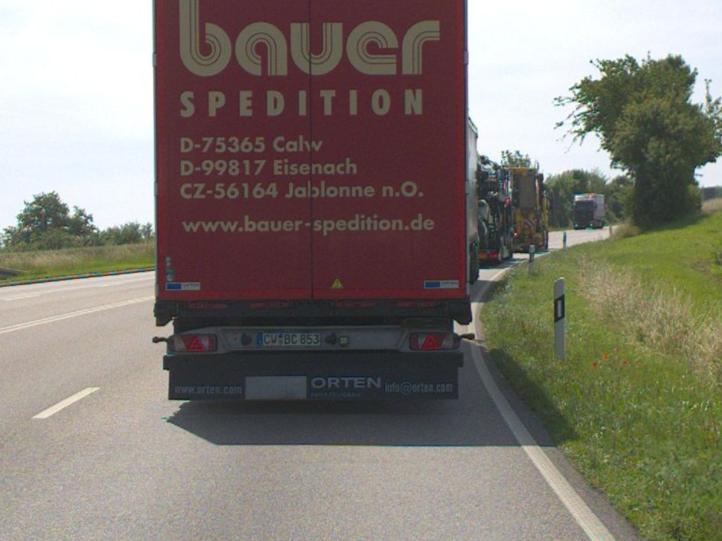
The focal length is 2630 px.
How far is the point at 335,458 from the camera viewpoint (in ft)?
57.1

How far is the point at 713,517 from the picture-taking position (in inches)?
543

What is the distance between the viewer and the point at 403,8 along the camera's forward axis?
20.8 metres

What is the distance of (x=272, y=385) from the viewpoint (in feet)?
68.7

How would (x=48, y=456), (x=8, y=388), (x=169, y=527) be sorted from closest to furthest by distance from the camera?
(x=169, y=527) < (x=48, y=456) < (x=8, y=388)

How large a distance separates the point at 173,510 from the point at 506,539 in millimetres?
2175

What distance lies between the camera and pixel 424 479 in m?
16.0

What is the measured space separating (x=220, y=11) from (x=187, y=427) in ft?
10.9

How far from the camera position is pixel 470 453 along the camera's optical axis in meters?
17.9

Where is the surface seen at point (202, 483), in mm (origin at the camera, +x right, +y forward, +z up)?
(-944, 15719, -1264)

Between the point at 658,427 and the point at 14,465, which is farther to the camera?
the point at 658,427

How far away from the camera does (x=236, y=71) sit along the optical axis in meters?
20.8

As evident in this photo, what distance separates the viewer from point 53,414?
21.3 m

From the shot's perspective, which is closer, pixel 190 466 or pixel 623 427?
pixel 190 466

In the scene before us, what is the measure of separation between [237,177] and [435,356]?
2.12 metres

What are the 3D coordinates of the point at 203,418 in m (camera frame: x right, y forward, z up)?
(-1.25, 20.85, -1.16)

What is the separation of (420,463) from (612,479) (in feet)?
5.75

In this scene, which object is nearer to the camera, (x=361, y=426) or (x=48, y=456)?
(x=48, y=456)

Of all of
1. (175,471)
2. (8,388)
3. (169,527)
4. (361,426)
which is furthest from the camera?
(8,388)

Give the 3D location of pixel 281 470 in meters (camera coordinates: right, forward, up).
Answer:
(-0.50, 16.54, -1.25)

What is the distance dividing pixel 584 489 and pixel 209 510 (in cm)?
243

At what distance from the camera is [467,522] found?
13707mm

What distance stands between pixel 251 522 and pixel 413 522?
2.75 ft
